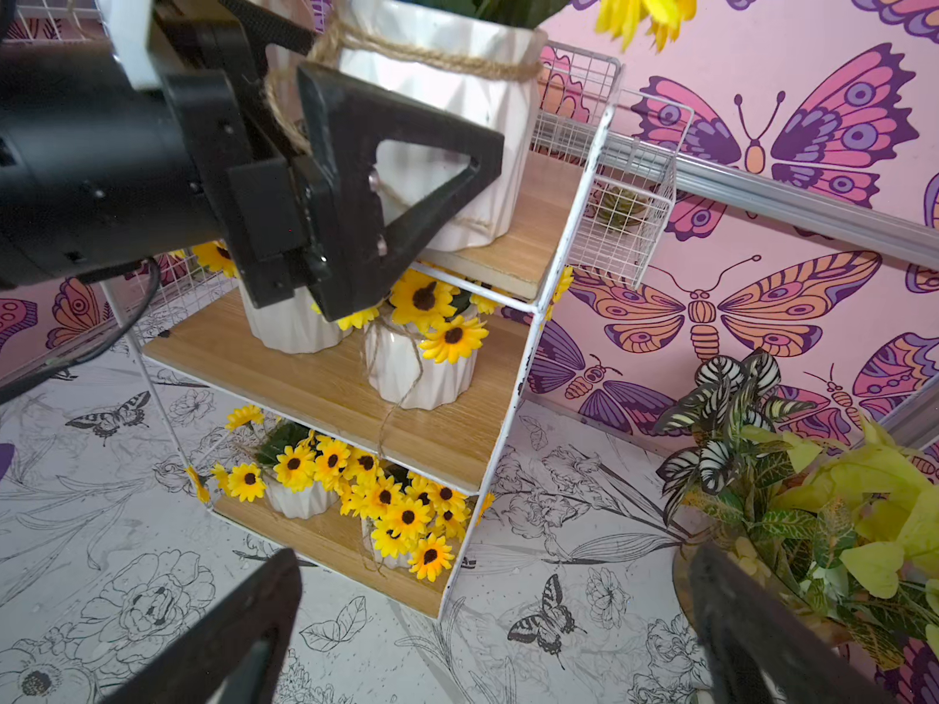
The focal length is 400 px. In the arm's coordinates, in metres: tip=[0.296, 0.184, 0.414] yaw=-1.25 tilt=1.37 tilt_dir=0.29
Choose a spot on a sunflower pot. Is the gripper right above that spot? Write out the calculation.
Sunflower pot: pixel (499, 106)
Where the gripper would land: below the image
Gap right in the image ≈ -0.011 m
Gap up in the image ≈ 0.142 m
Image right, in the arm's axes = (cos(yaw), sin(yaw)) = (cos(-1.25), sin(-1.25)) = (0.315, -0.949)
Image up, in the arm's axes = (-sin(yaw), cos(yaw)) = (0.949, 0.315)
Move = gap right * image right + gap up * image up = -0.011 * (0.315, -0.949) + 0.142 * (0.949, 0.315) = (0.131, 0.055) m
Target = tip + move = (0.296, 0.184) + (0.131, 0.055) = (0.427, 0.239) m
Distance to move = sqrt(0.131^2 + 0.055^2) = 0.142 m
Lined up (within 0.02 m)? 0.142 >= 0.02, so no
